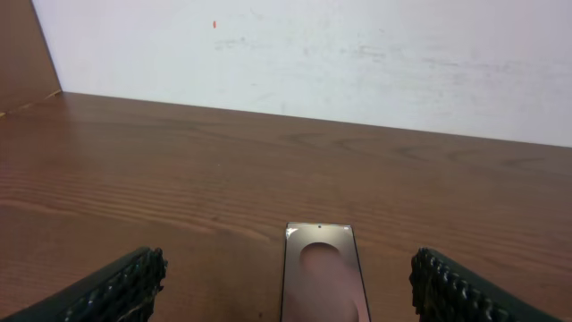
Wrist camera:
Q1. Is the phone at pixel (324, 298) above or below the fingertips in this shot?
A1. Below

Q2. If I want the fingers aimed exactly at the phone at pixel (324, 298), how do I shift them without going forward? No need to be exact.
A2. Right: 3 cm, down: 16 cm

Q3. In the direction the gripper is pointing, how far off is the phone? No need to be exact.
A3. 11 cm

